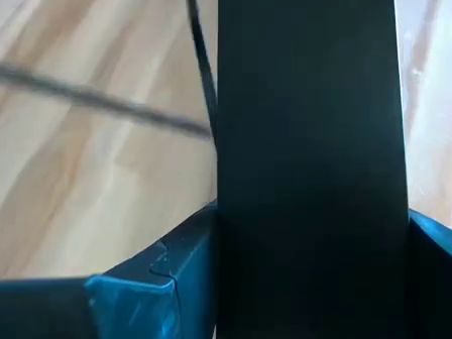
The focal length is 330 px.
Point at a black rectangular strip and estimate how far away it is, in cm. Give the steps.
Pixel: (313, 181)
Edges: (219, 156), (404, 156)
Size in pixels = 404 - 219 = 185 px
True size: about 4.8 cm
Depth = focal length * true size / size in pixels = 330 * 4.8 / 185 = 8.6 cm
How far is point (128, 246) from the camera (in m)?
0.19
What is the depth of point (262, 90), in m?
0.09
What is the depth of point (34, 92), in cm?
19.9
